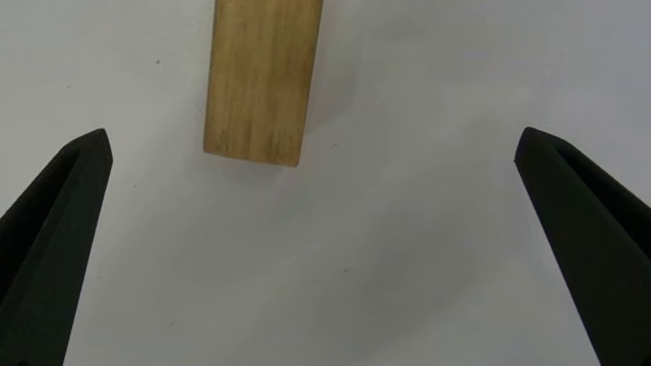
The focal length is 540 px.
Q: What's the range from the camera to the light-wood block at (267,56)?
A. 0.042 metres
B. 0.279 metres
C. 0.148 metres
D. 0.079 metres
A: C
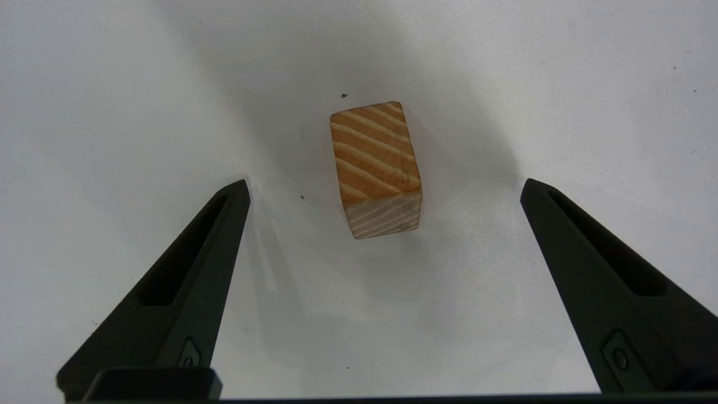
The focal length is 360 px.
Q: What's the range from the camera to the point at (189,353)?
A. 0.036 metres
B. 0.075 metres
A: B
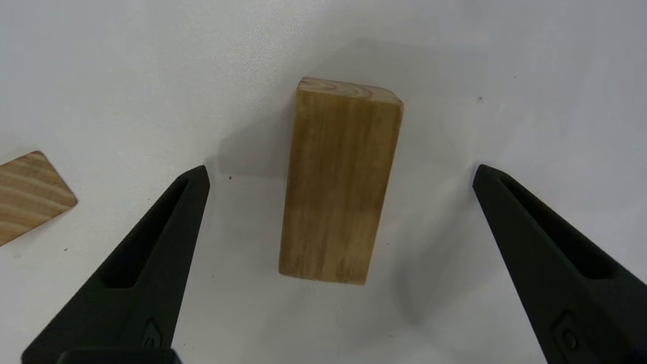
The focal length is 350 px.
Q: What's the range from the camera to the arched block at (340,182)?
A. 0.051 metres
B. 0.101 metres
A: B
